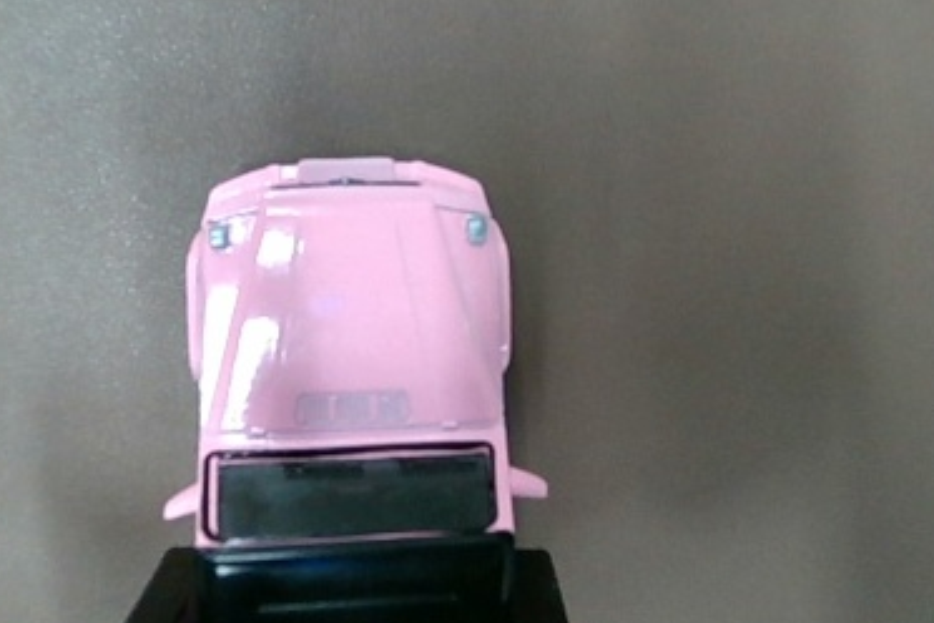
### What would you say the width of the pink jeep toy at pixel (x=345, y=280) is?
approx. 4.8 cm

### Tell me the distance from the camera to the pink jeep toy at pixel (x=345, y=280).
approx. 14.6 cm

